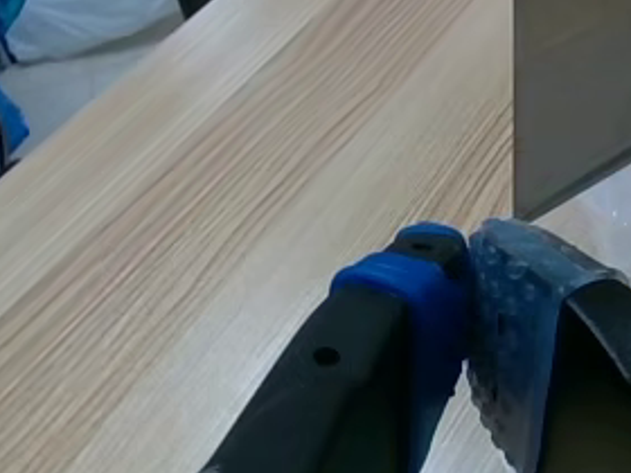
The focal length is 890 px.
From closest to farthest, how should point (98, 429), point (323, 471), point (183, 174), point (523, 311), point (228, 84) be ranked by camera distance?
point (323, 471) < point (523, 311) < point (98, 429) < point (183, 174) < point (228, 84)

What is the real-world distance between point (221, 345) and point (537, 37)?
232 mm

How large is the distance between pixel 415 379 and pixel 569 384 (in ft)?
0.06

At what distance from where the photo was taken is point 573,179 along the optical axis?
139 millimetres

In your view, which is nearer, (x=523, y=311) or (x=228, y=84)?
(x=523, y=311)

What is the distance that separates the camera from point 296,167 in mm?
392

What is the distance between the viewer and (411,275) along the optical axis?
0.316 feet

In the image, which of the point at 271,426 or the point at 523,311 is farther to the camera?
the point at 523,311

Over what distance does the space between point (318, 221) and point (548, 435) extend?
273mm

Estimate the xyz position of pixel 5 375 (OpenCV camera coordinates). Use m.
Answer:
(-0.115, 0.052, 0.343)

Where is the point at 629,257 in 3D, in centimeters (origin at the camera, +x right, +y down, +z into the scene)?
(8.7, 0.6, 23.9)

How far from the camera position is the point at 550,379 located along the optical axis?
0.298 feet

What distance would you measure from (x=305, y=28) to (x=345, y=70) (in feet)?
0.17

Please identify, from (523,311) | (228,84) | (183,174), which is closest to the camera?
(523,311)

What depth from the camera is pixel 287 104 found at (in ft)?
1.41

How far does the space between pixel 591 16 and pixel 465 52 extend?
0.32 m

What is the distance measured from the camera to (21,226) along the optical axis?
406 millimetres

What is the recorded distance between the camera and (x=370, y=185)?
37.4 centimetres

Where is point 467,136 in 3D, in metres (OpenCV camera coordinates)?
(0.067, -0.044, 0.382)

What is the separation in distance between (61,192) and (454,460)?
9.18 inches

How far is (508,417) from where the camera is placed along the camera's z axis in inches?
4.02

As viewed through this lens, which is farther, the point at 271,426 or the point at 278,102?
the point at 278,102

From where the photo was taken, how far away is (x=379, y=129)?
0.40m
